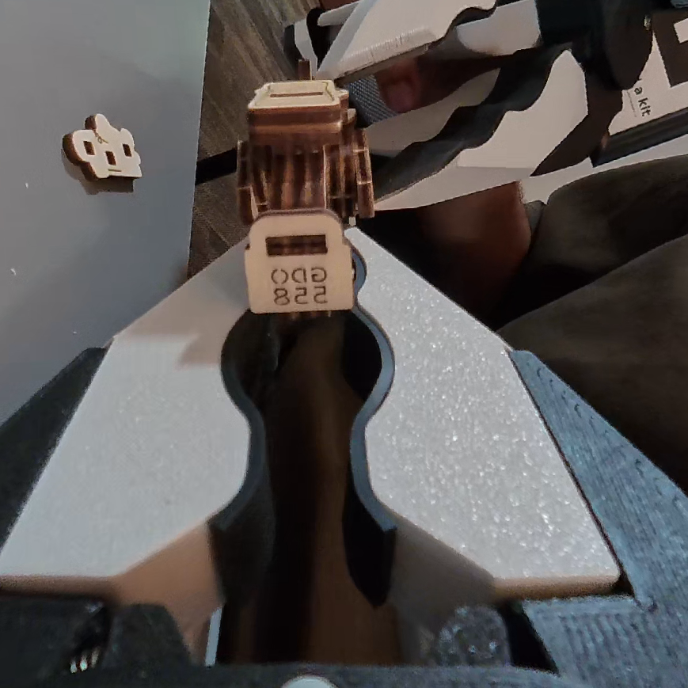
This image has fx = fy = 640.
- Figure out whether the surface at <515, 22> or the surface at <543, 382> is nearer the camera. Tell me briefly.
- The surface at <543, 382> is closest.
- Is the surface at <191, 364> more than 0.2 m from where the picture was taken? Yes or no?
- no
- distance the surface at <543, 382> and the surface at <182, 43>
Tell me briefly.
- Straight line: 0.185 m.
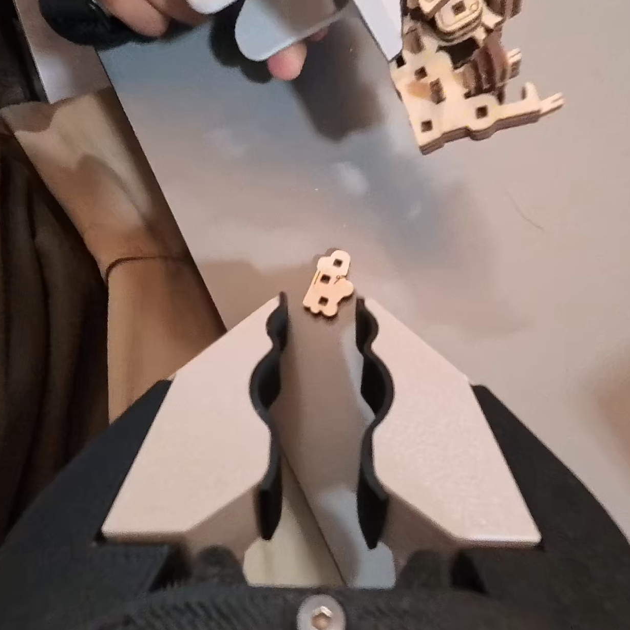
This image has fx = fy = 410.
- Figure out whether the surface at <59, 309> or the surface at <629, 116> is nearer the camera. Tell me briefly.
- The surface at <629, 116> is closest.
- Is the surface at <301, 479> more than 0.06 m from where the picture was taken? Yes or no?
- yes
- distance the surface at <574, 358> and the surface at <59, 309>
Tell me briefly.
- Straight line: 0.231 m.
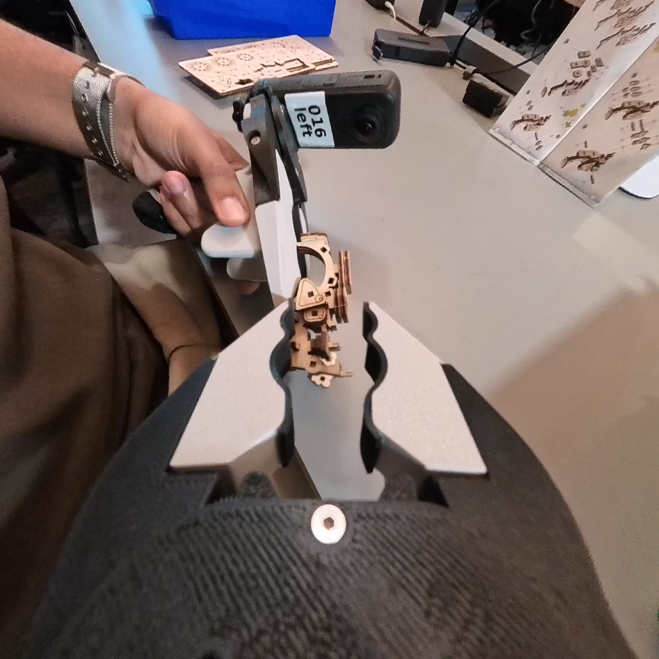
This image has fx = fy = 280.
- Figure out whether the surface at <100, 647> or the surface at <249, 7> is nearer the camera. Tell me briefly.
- The surface at <100, 647> is closest.
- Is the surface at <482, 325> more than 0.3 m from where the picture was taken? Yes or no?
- no
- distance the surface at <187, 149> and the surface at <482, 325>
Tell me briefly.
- Straight line: 0.251 m.
